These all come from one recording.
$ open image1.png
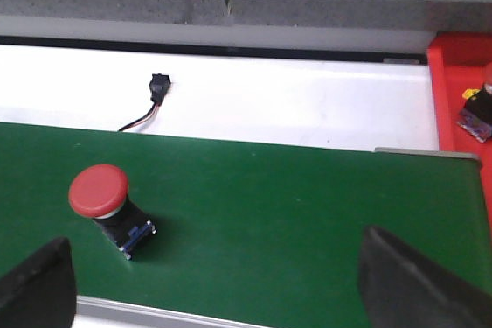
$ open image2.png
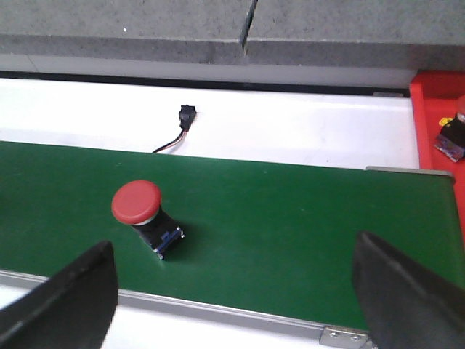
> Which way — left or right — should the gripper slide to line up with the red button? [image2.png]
left
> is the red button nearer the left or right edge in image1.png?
left
